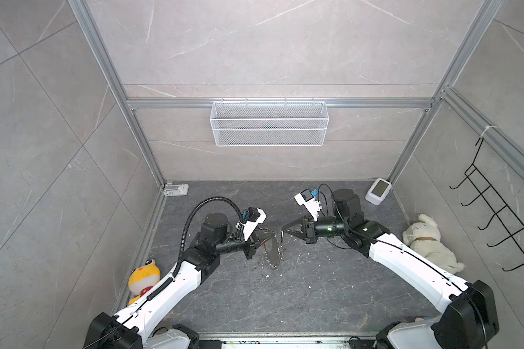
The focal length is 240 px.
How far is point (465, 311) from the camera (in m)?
0.41
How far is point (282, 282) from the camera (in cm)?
90.0
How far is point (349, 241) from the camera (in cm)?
60.1
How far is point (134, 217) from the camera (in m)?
1.03
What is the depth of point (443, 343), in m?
0.46
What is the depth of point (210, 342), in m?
0.78
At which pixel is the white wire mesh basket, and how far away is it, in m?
(242, 126), 0.904 m
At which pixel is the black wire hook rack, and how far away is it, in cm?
(516, 232), 64.2 cm
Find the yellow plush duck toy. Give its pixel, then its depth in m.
(142, 278), 0.831 m
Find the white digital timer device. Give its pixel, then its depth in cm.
(375, 194), 112.5 cm
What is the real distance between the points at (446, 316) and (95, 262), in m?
0.96
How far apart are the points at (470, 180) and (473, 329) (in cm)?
56.6
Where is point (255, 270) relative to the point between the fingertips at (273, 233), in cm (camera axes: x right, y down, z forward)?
-6.3, 16.7, 19.1
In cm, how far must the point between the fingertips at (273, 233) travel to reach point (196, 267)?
26.2
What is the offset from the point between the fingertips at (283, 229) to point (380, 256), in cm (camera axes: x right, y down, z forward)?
21.0, 4.3, -17.7
